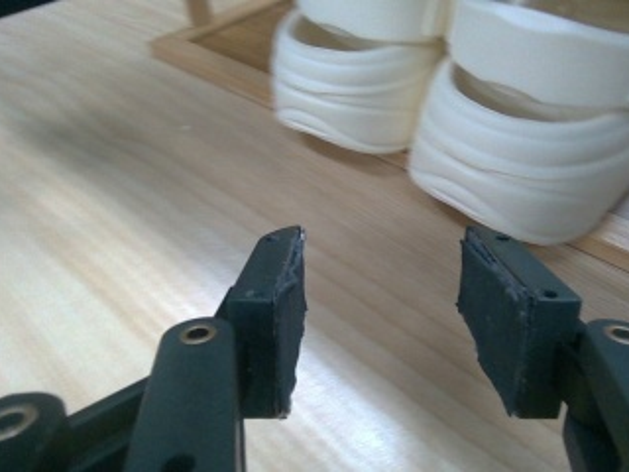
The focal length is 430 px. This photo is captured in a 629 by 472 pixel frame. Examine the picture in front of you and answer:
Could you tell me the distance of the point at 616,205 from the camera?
0.19 meters

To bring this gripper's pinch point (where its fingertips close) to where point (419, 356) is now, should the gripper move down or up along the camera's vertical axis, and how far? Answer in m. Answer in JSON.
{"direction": "down", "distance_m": 0.038}

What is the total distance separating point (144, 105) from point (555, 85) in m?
0.24

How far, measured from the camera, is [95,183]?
0.23 m

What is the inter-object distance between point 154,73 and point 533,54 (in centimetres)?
26.4

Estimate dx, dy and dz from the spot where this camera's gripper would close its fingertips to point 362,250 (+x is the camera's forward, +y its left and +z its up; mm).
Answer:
(77, -4, 0)

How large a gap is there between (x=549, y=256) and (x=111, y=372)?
180 millimetres

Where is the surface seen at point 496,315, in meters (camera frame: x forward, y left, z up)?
(0.081, -0.036, -0.016)

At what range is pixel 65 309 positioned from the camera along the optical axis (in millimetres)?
182

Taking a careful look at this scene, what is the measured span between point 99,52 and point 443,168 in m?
0.30

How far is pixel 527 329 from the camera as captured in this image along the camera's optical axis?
7.0 cm

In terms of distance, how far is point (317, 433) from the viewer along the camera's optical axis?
0.457ft

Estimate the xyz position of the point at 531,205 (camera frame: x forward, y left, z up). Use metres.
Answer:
(0.151, -0.080, 0.011)

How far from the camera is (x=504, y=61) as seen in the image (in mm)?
141

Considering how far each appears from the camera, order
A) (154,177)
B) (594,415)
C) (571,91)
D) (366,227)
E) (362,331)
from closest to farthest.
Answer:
1. (594,415)
2. (571,91)
3. (362,331)
4. (366,227)
5. (154,177)

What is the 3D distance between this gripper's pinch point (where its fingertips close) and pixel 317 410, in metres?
0.06

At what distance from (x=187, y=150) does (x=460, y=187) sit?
15.7 cm

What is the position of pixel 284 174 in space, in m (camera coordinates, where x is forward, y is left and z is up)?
(0.227, 0.016, 0.033)

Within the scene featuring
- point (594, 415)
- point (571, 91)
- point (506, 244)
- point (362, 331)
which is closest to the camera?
point (594, 415)

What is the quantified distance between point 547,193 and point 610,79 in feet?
0.13

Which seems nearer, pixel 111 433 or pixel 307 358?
pixel 111 433

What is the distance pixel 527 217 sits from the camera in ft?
0.51

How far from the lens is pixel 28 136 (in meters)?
0.27

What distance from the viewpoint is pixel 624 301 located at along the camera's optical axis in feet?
0.52

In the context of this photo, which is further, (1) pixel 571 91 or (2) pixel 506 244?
(1) pixel 571 91

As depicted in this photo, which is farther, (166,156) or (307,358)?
(166,156)

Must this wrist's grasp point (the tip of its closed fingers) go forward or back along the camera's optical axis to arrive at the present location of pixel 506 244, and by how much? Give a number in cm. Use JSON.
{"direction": "back", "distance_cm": 2.3}
